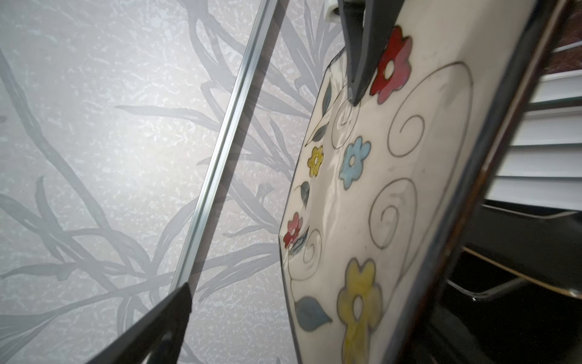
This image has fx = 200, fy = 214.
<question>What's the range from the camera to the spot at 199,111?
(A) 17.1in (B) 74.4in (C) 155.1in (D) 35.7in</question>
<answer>(A)</answer>
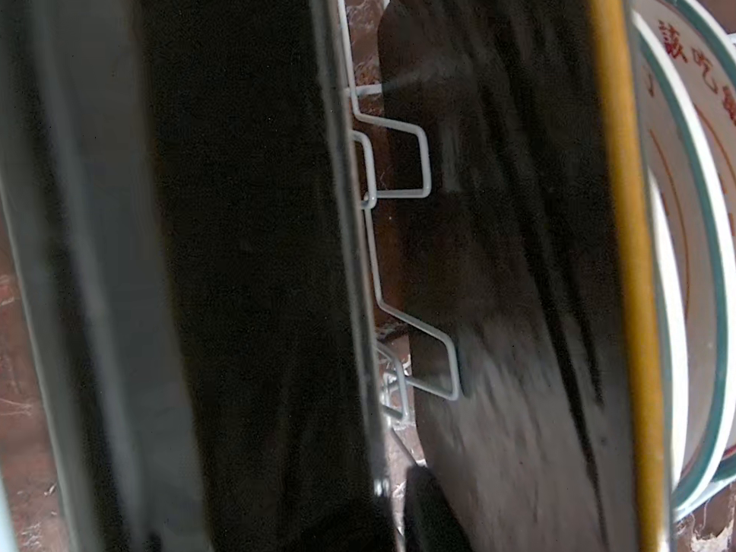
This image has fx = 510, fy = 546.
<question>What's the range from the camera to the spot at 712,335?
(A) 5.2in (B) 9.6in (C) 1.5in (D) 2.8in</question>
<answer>(A)</answer>
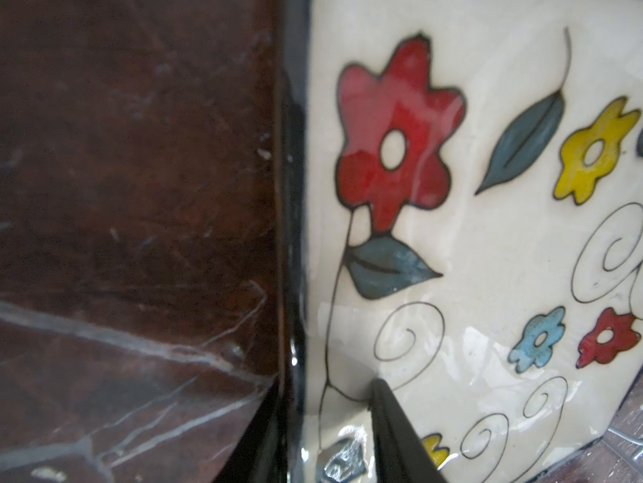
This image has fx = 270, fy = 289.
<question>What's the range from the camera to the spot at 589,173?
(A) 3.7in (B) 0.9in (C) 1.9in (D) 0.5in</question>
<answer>(A)</answer>
